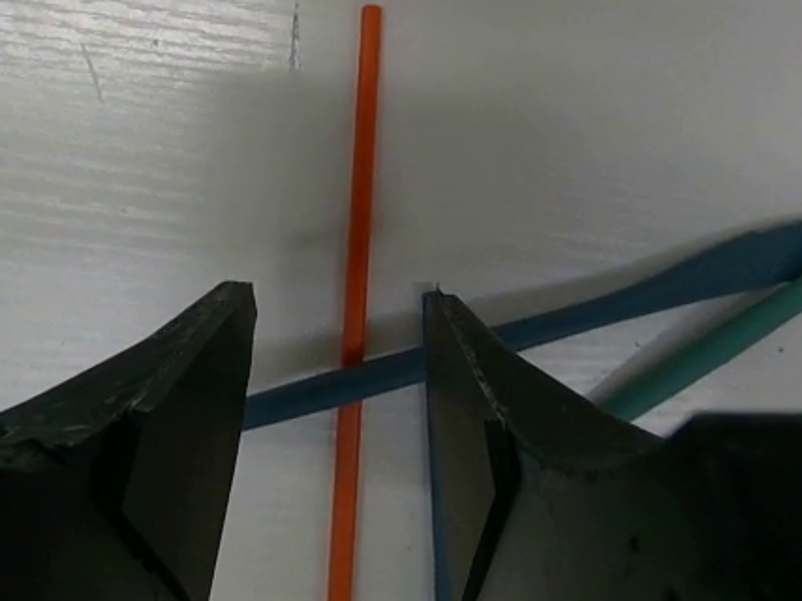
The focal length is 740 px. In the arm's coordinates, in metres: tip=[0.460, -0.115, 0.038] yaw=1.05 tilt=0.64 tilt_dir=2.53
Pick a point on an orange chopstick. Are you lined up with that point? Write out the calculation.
Orange chopstick: pixel (340, 570)
Where the gripper would land, going straight down: (332, 270)
Error right in the picture ≈ 0.002 m
Error up in the picture ≈ -0.084 m
Picture right, in the arm's axes = (cos(yaw), sin(yaw)) = (cos(1.05), sin(1.05)) = (0.498, 0.867)
Picture up, in the arm's axes = (-sin(yaw), cos(yaw)) = (-0.867, 0.498)
Move = error right × picture right + error up × picture up = 0.002 × (0.498, 0.867) + (-0.084) × (-0.867, 0.498) = (0.074, -0.040) m
Target = tip + move = (0.460, -0.115) + (0.074, -0.040) = (0.534, -0.155) m
Distance to move = √(0.074² + (-0.040)²) = 0.084 m
Lined up (within 0.02 m)? 0.084 ≥ 0.02, so no
